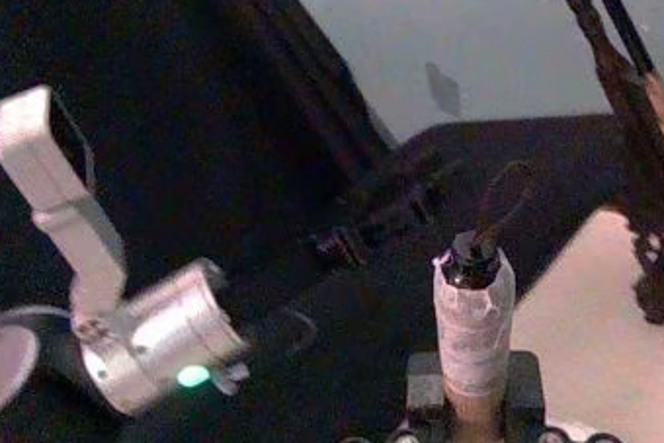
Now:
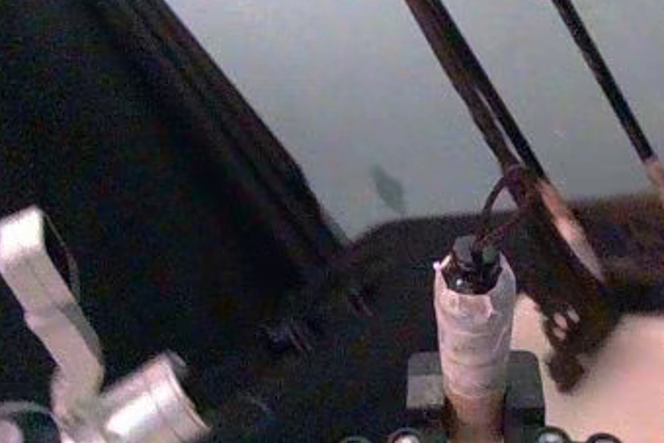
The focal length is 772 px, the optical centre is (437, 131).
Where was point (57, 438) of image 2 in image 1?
[77, 348]
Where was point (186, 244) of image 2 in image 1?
[224, 138]
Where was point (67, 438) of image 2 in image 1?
[87, 349]
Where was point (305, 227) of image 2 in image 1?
[349, 124]
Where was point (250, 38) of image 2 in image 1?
out of view
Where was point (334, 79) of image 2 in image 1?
out of view
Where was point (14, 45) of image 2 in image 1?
out of view
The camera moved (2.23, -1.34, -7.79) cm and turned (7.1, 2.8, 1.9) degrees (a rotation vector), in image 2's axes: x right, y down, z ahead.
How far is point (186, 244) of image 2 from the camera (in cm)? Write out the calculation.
Same point in image 1: (224, 138)
Lens distortion: small
Without the rotation = (224, 138) rotated by (-7.1, -2.8, -1.9) degrees = (182, 243)
Parallax in x = 182 - 186 = -4 px, too small to triangulate
Depth ≈ 104.2 cm
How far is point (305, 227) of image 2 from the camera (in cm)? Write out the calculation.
Same point in image 1: (349, 124)
Lens distortion: small
Without the rotation = (349, 124) rotated by (-7.1, -2.8, -1.9) degrees = (311, 224)
Parallax in x = 311 - 305 = 6 px, too small to triangulate
Depth ≈ 113.3 cm
